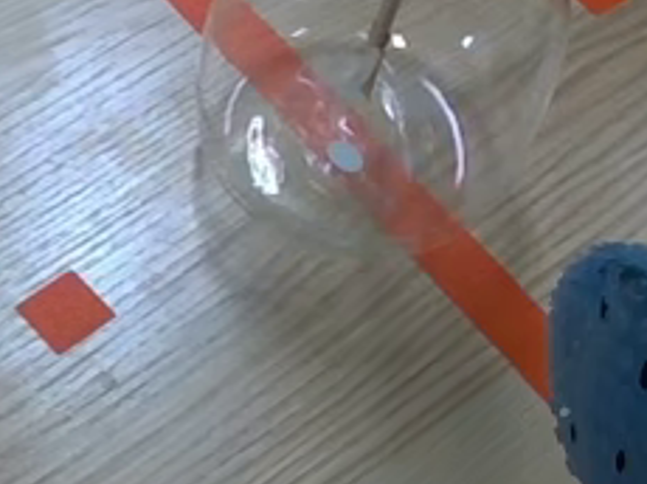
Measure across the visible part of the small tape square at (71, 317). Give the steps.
True size ~ 1.9 cm
Opposite edges: (45, 284), (86, 337)
Size in pixels = sqrt((86 - 45)**2 + (337 - 284)**2) = 67 px
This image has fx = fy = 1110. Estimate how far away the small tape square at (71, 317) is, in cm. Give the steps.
Distance = focal length * true size / size in pixels = 1110 * 1.9 / 67 = 31.5 cm
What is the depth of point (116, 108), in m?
0.341
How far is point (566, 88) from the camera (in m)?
0.352
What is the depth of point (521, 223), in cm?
32.7
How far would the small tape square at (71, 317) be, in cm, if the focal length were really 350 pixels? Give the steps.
Distance = focal length * true size / size in pixels = 350 * 1.9 / 67 = 9.9 cm
